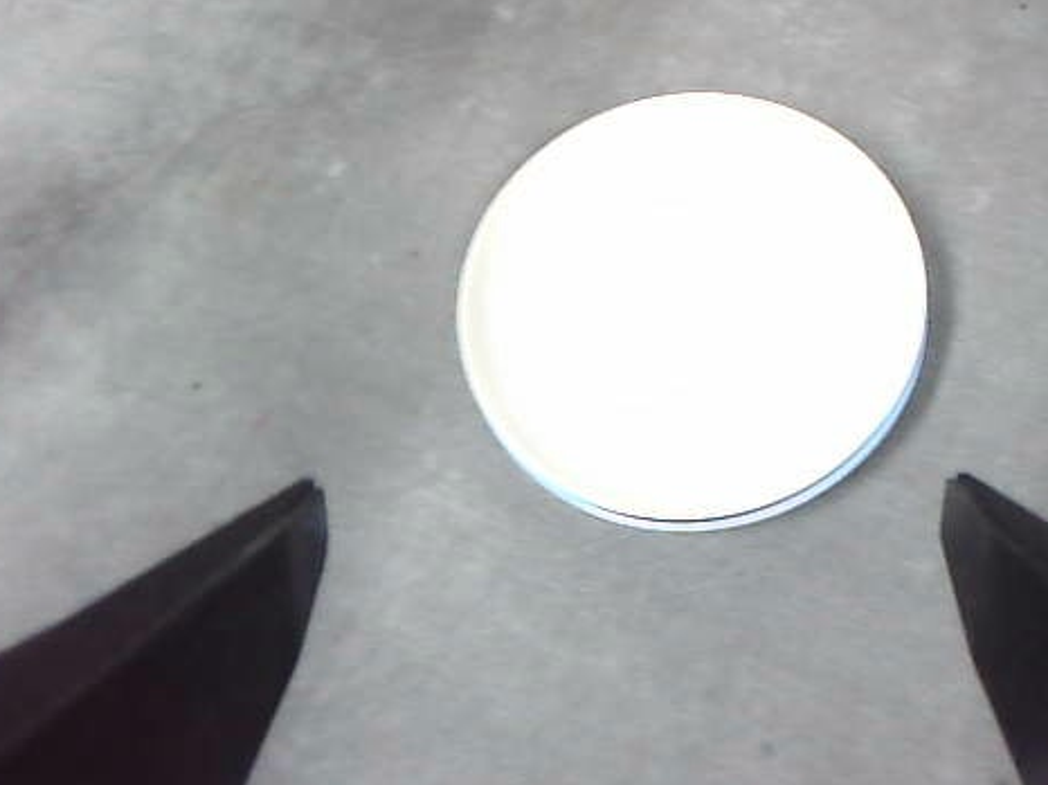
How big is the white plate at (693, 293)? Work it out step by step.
Physical size ≈ 20.9 cm
Opposite edges: (457, 310), (925, 310)
Apparent size = 925 − 457 = 468 px
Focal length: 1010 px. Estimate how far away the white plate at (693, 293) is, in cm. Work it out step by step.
Distance from the camera = focal length × physical size ÷ apparent size = 1010 × 20.9 ÷ 468 = 45.1 cm
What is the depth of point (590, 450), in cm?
43.5
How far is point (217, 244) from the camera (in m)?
0.537
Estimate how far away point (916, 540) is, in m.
0.400
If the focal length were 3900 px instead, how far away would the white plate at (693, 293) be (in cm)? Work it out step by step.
Distance from the camera = focal length × physical size ÷ apparent size = 3900 × 20.9 ÷ 468 = 174.2 cm
